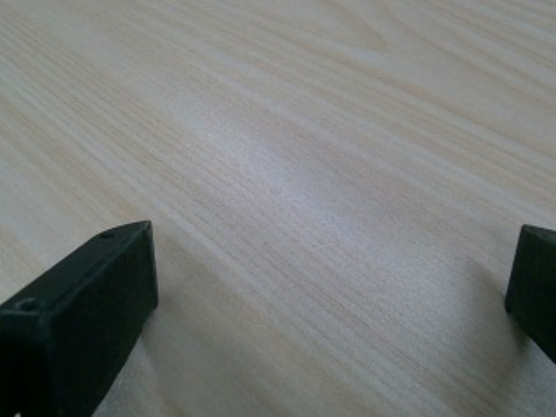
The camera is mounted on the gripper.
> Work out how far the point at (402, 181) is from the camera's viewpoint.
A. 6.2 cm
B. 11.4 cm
B
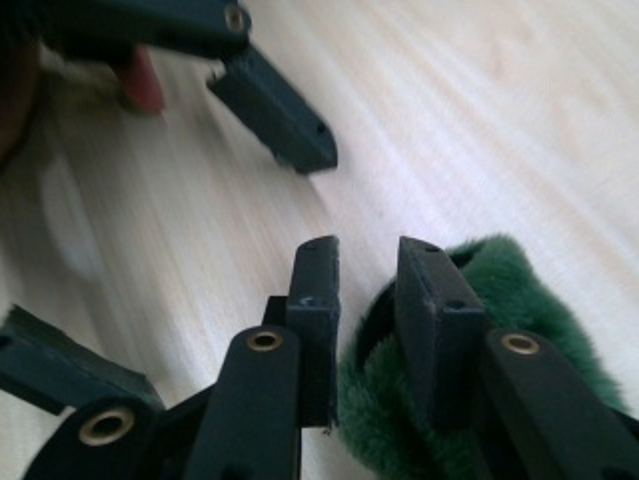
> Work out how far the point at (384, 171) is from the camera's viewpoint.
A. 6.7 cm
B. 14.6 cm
B
